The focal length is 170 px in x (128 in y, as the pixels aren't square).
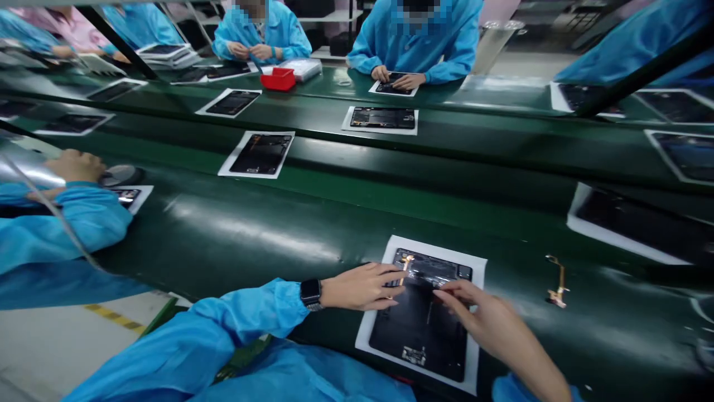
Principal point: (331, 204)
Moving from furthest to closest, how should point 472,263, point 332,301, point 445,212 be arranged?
point 445,212, point 472,263, point 332,301

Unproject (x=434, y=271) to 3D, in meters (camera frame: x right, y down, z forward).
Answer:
(0.218, 0.189, 0.367)

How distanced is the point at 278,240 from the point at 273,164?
32.3 cm

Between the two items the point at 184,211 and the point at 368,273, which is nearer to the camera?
the point at 368,273

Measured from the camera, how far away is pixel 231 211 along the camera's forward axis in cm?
47.9

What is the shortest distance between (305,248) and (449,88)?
3.376 feet

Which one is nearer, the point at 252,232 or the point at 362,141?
the point at 252,232

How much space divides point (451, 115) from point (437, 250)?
0.644m

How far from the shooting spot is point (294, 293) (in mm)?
309

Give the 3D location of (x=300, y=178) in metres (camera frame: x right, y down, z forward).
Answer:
(-0.094, -0.102, 0.522)

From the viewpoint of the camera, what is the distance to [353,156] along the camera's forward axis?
554 millimetres

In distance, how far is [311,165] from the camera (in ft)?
1.786

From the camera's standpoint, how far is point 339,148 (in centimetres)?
58.0

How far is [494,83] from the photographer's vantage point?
28.15 inches

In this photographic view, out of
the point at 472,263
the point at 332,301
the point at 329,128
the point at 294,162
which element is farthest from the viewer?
the point at 329,128

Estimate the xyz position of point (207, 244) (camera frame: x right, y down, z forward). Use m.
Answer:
(-0.314, 0.133, 0.438)

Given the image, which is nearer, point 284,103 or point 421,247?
point 421,247

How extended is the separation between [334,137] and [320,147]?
7.8 cm

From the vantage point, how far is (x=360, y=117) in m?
0.657

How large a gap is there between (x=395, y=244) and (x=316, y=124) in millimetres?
610

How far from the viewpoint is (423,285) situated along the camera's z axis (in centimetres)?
35.2

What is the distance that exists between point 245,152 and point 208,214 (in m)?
0.305

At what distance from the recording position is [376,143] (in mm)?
584
